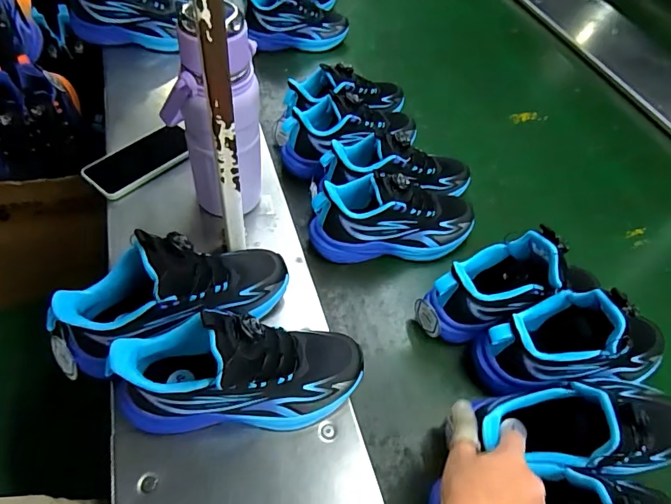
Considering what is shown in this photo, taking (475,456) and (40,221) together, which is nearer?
(475,456)

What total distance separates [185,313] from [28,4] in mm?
884

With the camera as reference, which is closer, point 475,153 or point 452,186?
point 452,186

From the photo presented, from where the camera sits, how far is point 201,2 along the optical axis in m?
0.317

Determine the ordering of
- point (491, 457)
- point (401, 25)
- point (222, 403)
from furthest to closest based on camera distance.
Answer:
1. point (401, 25)
2. point (222, 403)
3. point (491, 457)

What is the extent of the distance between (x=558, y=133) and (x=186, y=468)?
0.825 m

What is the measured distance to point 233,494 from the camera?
1.389 ft

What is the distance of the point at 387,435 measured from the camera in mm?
484

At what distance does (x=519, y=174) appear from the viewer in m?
0.790

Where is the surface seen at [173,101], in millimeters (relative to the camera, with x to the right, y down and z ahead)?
(-170, -158, 473)

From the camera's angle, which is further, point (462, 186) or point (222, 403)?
point (462, 186)

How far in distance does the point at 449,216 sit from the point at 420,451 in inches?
12.04

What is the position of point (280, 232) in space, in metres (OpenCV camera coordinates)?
(-0.075, -0.026, 0.617)

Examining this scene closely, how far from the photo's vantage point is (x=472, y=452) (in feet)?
1.200

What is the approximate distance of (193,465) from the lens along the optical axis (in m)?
0.436

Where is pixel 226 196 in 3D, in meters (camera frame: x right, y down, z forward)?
(-0.116, -0.059, 0.478)

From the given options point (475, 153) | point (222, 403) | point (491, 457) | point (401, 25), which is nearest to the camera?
point (491, 457)

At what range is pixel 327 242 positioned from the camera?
1.943 ft

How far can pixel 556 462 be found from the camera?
38.1cm

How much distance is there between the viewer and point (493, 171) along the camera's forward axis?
771 millimetres

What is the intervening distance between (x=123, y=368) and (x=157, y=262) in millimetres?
94

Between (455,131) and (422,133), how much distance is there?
6.0 cm

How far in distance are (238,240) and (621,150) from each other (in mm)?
759
